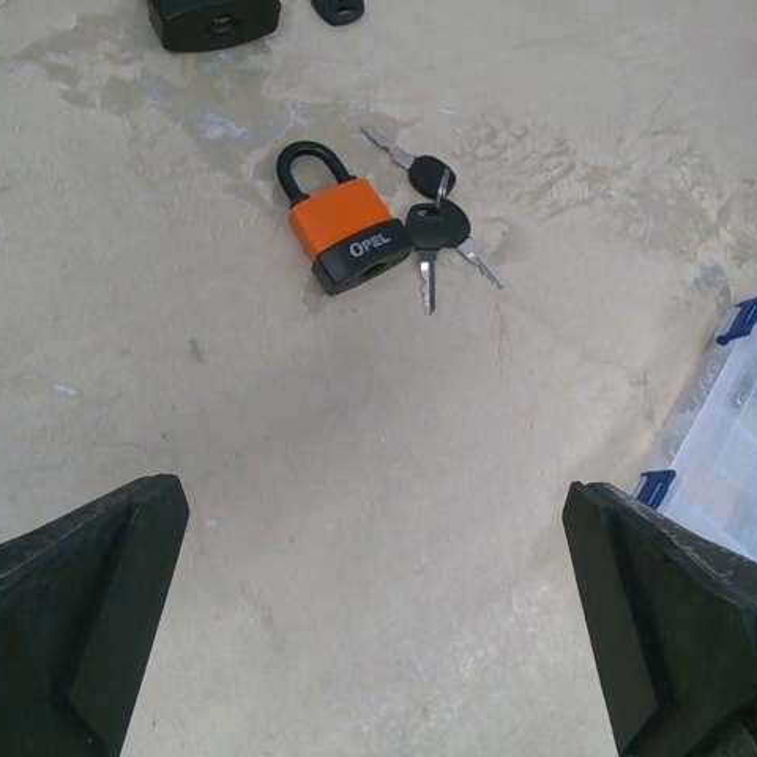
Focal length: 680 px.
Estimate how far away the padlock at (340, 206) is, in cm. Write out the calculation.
True size ≈ 4.2 cm
Endpoints: (295, 229), (374, 190)
Apparent size = √((374 − 295)² + (229 − 190)²) = 88 px
Distance = focal length × true size ÷ apparent size = 680 × 4.2 ÷ 88 = 32.5 cm
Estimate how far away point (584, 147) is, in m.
0.392
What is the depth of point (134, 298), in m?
0.289
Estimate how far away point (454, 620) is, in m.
0.308
